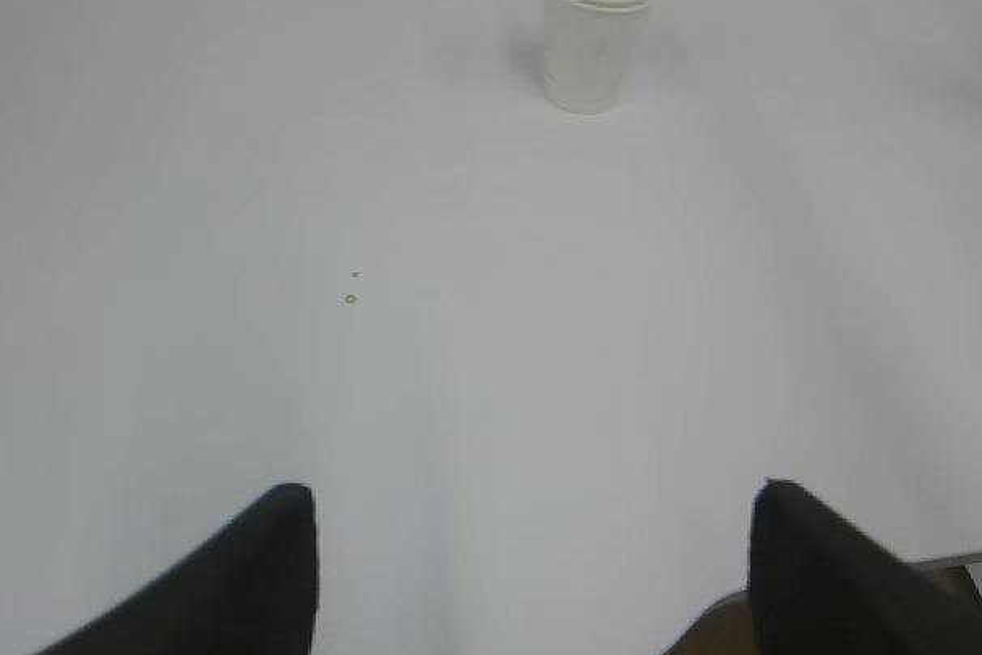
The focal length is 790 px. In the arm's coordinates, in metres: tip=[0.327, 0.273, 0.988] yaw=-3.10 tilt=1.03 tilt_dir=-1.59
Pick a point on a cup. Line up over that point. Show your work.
Cup: pixel (595, 38)
Going straight down, the gripper lands: below the picture
Error right in the picture ≈ 0.059 m
Error up in the picture ≈ 0.403 m
Picture right, in the arm's axes = (cos(yaw), sin(yaw)) = (cos(-3.10), sin(-3.10)) = (-0.999, -0.042)
Picture up, in the arm's axes = (-sin(yaw), cos(yaw)) = (0.042, -0.999)
Move = error right × picture right + error up × picture up = 0.059 × (-0.999, -0.042) + 0.403 × (0.042, -0.999) = (-0.042, -0.405) m
Goal = tip + move = (0.327, 0.273) + (-0.042, -0.405) = (0.285, -0.132) m
Length of the move = √((-0.042)² + (-0.405)²) = 0.407 m
Already lined up (within 0.02 m)? 0.407 ≥ 0.02, so no
